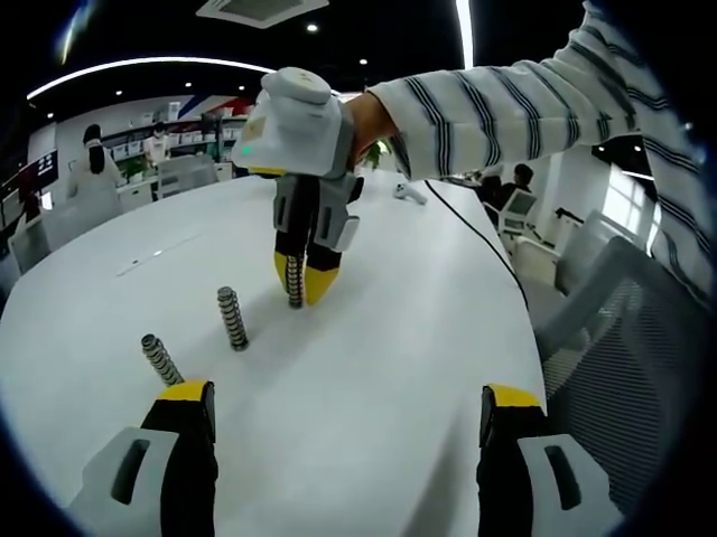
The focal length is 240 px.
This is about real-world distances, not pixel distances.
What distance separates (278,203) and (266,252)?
0.498 feet

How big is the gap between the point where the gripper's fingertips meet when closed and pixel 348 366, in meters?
0.07

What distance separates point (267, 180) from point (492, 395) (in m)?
1.14

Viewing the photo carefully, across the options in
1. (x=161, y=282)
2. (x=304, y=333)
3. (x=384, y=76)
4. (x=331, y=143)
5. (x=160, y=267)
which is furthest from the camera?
(x=384, y=76)

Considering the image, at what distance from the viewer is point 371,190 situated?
2.839 ft

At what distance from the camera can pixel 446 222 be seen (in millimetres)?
583

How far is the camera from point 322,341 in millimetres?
202

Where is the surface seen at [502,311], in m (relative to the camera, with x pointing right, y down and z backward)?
(0.194, 0.044, -0.258)

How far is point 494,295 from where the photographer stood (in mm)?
289

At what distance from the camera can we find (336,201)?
0.577 feet

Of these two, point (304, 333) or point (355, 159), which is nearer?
point (355, 159)

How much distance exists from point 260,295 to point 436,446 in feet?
0.74

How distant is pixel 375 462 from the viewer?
112mm

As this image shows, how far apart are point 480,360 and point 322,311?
164 millimetres

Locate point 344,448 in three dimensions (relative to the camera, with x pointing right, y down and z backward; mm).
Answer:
(-5, 107, -120)

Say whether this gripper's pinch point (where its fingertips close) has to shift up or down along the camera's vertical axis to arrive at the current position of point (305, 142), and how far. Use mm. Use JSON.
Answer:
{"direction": "up", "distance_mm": 140}

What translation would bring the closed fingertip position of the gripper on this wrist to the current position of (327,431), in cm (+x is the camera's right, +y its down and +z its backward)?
(-1.9, 4.2, -1.5)

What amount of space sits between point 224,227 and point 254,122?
0.38 metres

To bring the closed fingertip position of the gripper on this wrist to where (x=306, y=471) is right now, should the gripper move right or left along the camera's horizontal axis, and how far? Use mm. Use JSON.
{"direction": "left", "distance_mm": 31}

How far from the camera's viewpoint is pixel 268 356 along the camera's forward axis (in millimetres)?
180

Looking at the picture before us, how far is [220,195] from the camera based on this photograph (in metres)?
0.73

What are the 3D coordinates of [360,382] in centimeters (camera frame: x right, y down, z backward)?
(0.6, 8.0, -16.8)

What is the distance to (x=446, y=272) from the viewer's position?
33.5 cm

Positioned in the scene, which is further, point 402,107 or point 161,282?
point 161,282

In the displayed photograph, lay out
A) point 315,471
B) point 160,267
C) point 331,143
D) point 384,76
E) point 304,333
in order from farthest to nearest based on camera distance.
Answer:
point 384,76
point 160,267
point 304,333
point 331,143
point 315,471

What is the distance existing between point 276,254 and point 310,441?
0.17 m

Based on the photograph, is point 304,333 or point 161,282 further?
point 161,282
